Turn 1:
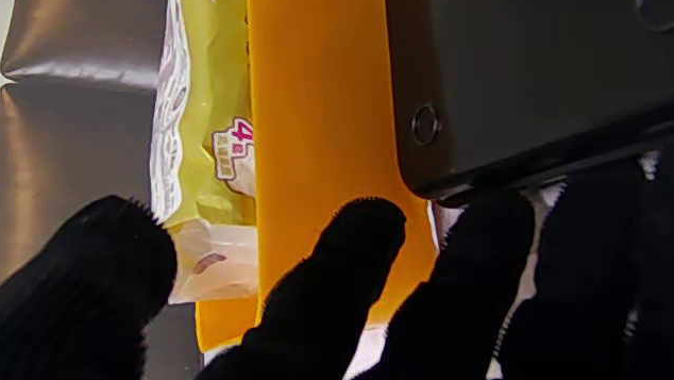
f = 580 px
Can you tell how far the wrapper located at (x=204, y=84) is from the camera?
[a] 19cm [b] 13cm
a
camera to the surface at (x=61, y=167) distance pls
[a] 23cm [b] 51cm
b
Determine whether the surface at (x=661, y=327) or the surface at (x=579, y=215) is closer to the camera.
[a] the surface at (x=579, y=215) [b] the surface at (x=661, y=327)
b
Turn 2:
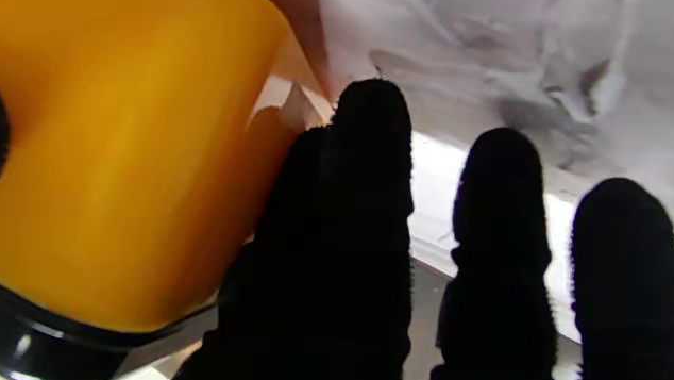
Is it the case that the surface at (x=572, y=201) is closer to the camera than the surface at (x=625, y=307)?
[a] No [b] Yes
a
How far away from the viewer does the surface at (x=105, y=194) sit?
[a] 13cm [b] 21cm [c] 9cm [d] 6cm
c
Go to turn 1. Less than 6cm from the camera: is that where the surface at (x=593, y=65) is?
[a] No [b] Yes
a
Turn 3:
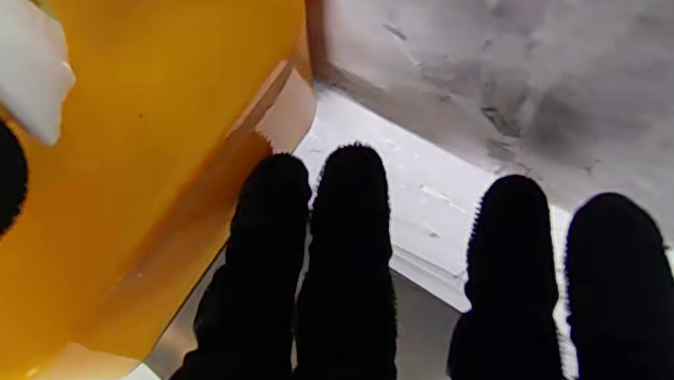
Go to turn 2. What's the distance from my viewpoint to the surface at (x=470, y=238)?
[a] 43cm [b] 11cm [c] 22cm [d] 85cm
b
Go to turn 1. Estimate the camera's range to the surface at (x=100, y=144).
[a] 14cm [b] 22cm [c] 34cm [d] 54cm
d
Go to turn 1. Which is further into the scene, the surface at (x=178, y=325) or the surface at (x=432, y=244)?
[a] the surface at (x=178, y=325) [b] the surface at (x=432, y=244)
a
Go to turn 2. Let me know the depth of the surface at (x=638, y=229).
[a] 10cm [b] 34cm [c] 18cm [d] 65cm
a
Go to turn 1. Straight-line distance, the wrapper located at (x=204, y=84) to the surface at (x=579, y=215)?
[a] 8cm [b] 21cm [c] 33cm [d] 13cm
d
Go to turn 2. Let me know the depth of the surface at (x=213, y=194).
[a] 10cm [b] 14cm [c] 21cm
a
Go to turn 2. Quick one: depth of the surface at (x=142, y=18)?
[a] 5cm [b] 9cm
b
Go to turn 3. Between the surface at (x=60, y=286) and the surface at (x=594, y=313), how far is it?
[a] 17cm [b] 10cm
b
